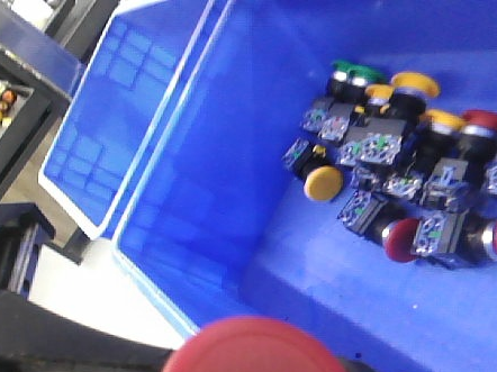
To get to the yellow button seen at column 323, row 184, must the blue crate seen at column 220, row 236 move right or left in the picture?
right
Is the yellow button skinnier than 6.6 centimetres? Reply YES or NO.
YES
